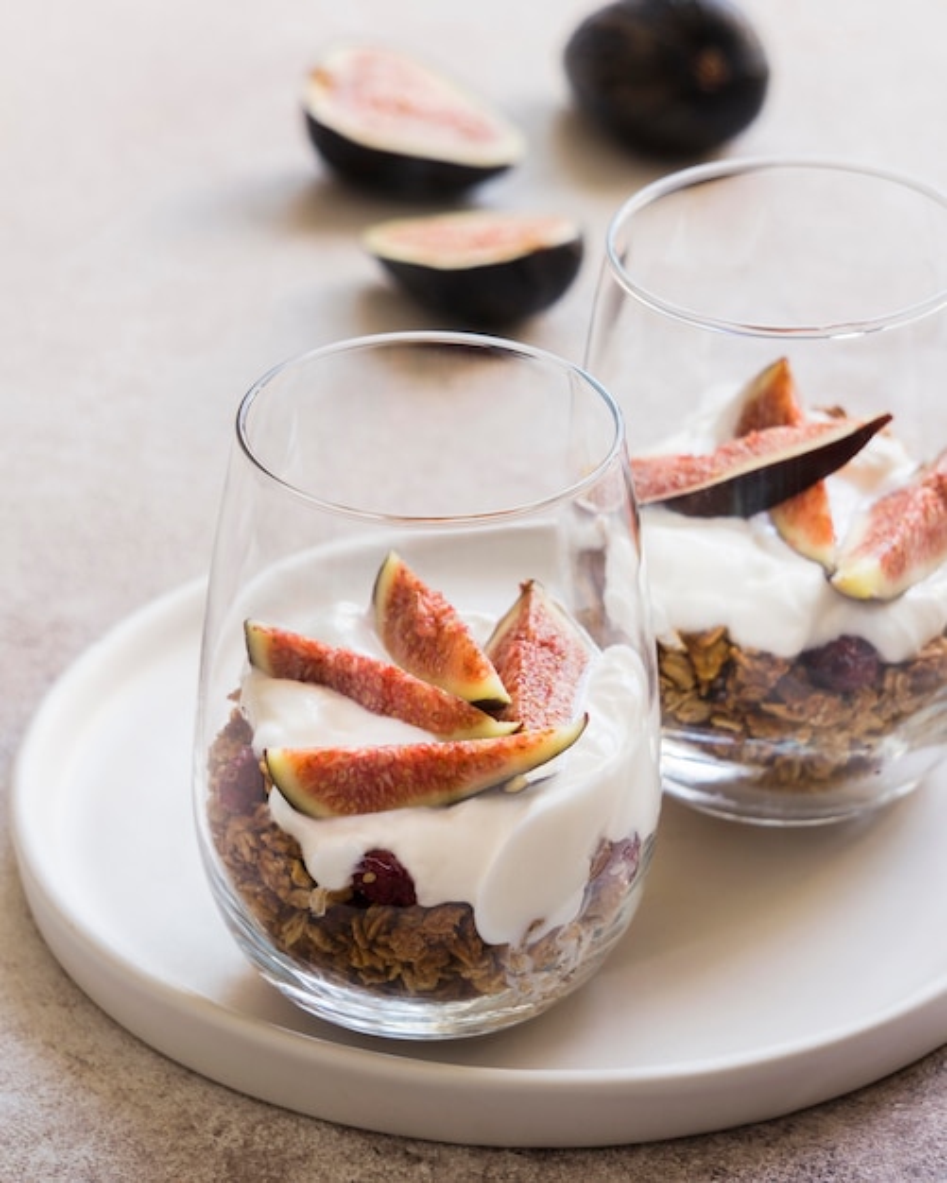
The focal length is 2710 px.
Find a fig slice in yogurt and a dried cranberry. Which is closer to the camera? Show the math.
Fig slice in yogurt: at (411, 770), depth ≈ 48.5 cm
Dried cranberry: at (843, 664), depth ≈ 55.1 cm
Depths: 48.5 < 55.1
Closer to the camera: fig slice in yogurt
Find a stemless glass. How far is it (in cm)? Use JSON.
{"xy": [343, 696], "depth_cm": 50.6}
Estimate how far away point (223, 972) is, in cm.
54.1
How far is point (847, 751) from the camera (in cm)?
55.9
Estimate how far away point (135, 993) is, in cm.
53.2
